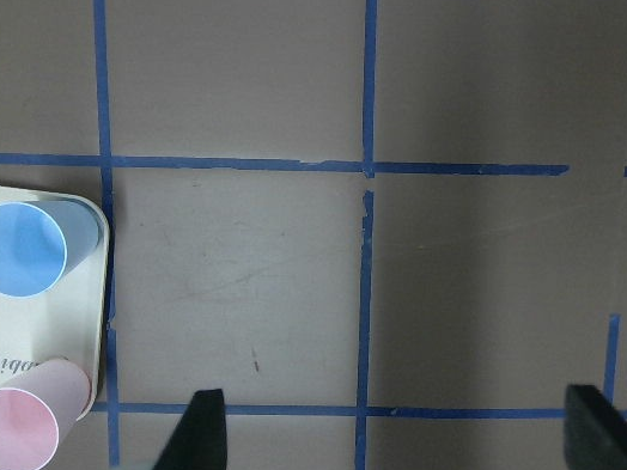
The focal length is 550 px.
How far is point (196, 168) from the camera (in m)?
0.51
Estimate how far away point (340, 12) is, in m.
0.49
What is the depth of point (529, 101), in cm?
50.4
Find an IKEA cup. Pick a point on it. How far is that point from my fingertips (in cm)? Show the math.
Where the fingertips would meet: pixel (392, 398), depth: about 16.0 cm
IKEA cup: pixel (19, 421), depth: about 49.7 cm
Ahead = object depth - fingertip depth = 49.7 - 16.0 = 33.7 cm
Right of the fingertips: about -30.8 cm
Down from the fingertips: about 14.2 cm
Straight-line distance = sqrt(ahead^2 + right^2 + down^2) = sqrt(33.7^2 + (-30.8)^2 + 14.2^2) = 47.8 cm
